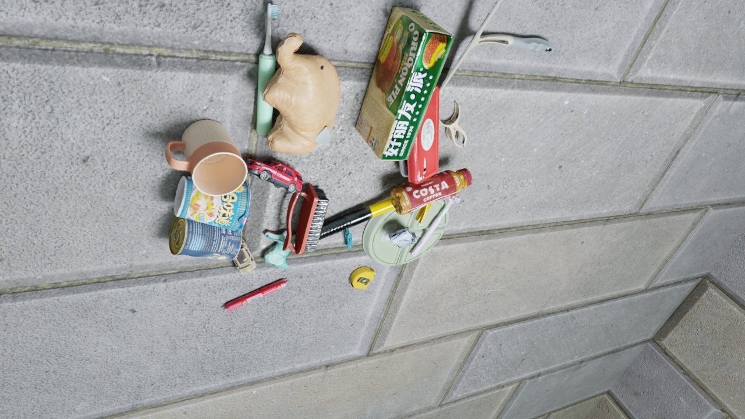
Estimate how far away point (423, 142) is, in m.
1.02
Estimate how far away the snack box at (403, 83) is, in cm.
92.9
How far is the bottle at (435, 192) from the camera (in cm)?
111.6
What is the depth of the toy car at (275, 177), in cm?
96.9
